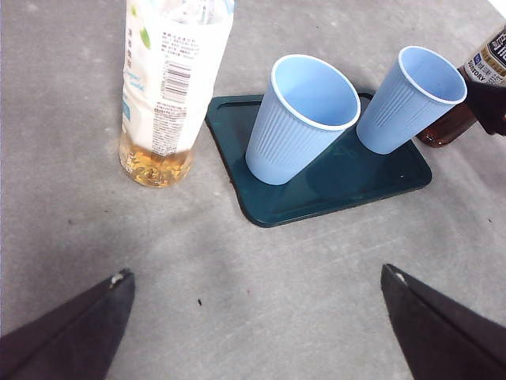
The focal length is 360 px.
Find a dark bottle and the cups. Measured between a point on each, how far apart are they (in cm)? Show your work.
Dark bottle: pixel (443, 131), depth ≈ 48.9 cm
Cups: pixel (300, 119), depth ≈ 28.2 cm
Offset in the image plane ≈ 21.8 cm
Depth offset = 48.9 − 28.2 = 20.7 cm
Total distance = √(offset in the image plane² + depth offset²) = √(21.8² + 20.7²) = 30.1 cm
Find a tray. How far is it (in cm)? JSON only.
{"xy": [332, 191], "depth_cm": 39.7}
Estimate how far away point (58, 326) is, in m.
0.085
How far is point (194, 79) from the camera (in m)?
0.226
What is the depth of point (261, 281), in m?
0.321
